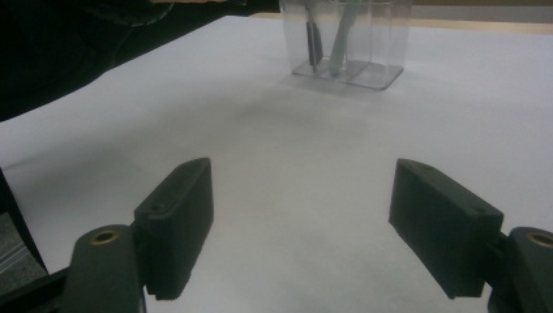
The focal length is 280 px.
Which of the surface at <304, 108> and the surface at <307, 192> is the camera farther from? surface at <304, 108>
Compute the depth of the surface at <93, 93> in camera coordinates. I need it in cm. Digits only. 44.0
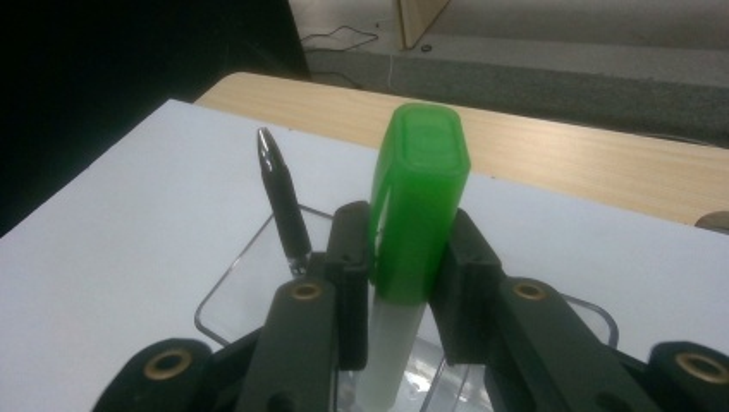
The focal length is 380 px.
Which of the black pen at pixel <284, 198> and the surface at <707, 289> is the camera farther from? surface at <707, 289>
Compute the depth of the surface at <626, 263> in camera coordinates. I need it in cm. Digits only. 21.8
